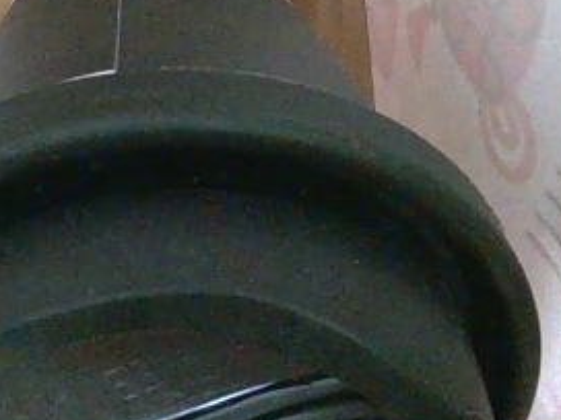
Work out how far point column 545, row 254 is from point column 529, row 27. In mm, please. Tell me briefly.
Roughly 38 millimeters.
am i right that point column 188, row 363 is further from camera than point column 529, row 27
No
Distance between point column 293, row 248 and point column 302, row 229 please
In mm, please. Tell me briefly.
About 3 millimeters, straight-line.
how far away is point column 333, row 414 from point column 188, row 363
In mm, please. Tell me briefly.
Looks like 15 millimeters.
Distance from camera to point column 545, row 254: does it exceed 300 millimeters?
No
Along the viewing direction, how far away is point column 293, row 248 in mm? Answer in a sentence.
Point column 293, row 248 sits about 74 millimeters away.
